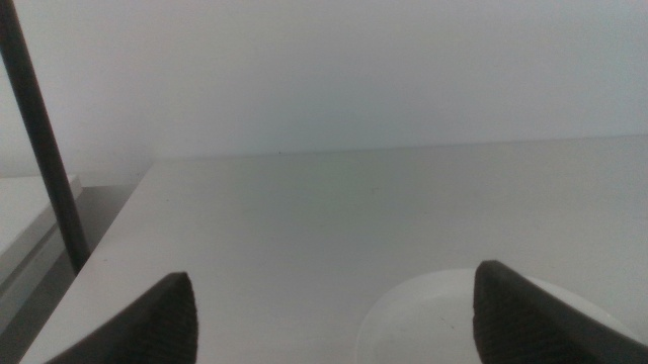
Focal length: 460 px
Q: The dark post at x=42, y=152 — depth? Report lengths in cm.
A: Around 39.6 centimetres
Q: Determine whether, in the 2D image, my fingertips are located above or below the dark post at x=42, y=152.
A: Below
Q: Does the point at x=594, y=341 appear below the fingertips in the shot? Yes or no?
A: Yes
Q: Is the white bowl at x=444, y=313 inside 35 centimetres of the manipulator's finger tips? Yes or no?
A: Yes
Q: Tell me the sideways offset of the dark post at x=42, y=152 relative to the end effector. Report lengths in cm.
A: Left 24.6 centimetres
